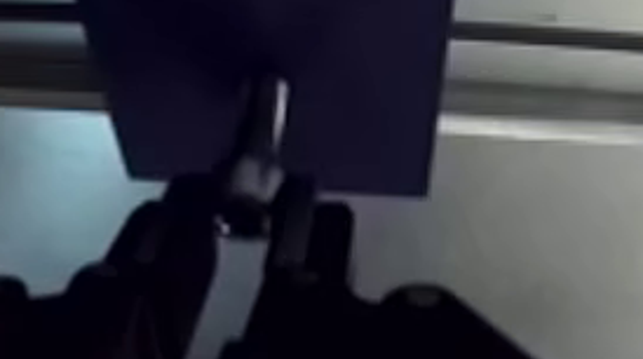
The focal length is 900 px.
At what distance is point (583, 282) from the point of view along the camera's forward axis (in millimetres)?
365

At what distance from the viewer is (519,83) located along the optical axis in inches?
11.22

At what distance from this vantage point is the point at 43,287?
408mm

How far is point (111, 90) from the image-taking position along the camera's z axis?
192 millimetres

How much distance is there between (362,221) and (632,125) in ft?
0.358

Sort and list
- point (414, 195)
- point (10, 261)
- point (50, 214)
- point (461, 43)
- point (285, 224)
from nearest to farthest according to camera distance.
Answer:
point (285, 224) < point (414, 195) < point (461, 43) < point (50, 214) < point (10, 261)

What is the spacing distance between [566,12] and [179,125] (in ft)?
0.405

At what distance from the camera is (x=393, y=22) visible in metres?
0.169

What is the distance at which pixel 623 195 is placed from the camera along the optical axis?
1.026 feet

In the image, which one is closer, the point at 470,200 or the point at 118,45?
the point at 118,45

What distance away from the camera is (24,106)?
29.5 centimetres

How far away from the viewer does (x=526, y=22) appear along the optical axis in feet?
0.855

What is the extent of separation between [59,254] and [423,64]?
251mm

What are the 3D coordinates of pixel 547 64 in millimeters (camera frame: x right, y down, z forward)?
(71, -36, 276)

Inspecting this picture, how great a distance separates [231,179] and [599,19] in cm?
13.9

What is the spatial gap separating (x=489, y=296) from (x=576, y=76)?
131 mm

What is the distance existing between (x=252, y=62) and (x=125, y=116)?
3.6 centimetres

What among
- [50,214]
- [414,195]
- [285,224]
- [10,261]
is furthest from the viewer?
[10,261]

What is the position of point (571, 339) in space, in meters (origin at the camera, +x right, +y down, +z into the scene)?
(0.116, 0.076, 0.408)

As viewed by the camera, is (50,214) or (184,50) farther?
(50,214)

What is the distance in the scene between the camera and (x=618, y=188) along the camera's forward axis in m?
0.309

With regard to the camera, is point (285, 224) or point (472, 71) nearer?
point (285, 224)

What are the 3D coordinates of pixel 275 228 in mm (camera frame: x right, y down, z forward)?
(-8, 8, 154)
